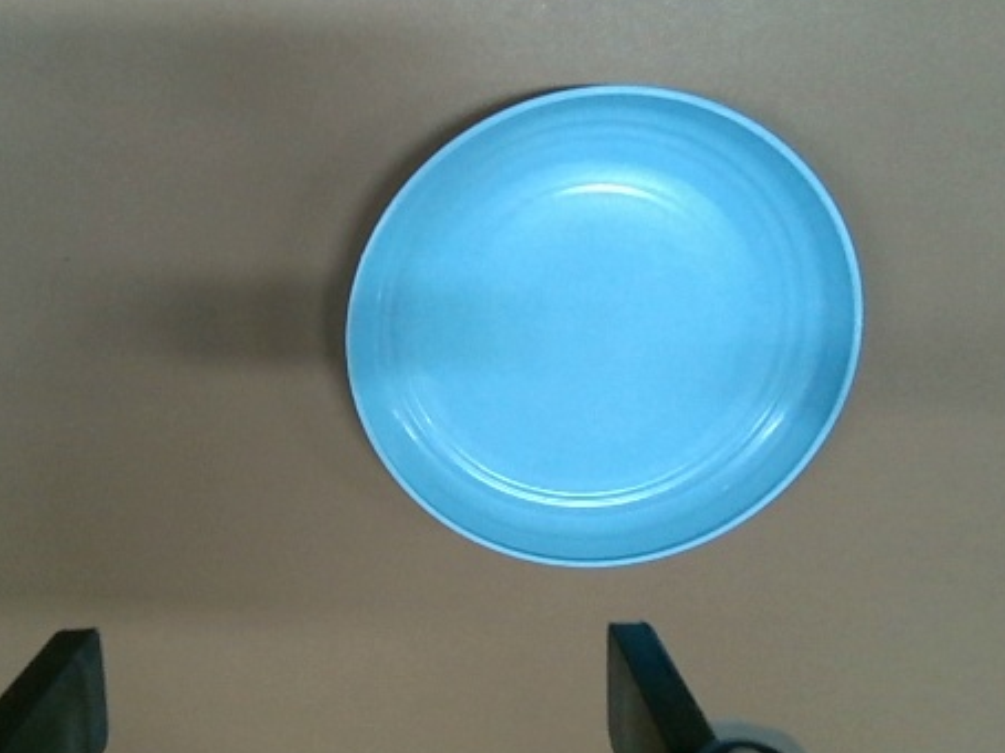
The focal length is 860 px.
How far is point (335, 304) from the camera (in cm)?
35.2
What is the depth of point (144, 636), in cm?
41.1
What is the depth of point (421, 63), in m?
0.320
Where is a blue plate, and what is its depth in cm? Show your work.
Location: (603, 326)
Endpoints: (348, 325), (860, 325)
Apparent size = 860 - 348 = 512 px
Physical size ≈ 19.5 cm
Depth = focal length * physical size / apparent size = 860 * 19.5 / 512 = 32.8 cm
